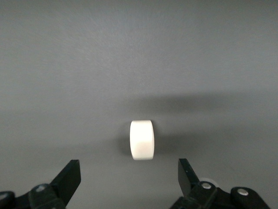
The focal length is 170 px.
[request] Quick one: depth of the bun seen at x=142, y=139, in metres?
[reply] 0.253 metres
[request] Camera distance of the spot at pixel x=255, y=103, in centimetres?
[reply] 27.4 centimetres
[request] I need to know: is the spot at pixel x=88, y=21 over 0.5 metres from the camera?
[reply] no
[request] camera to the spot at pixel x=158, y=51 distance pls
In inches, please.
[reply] 10.4 inches
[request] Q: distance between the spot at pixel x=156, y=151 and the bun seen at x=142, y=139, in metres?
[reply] 0.055 metres
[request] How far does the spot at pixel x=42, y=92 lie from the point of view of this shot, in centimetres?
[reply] 27.9 centimetres
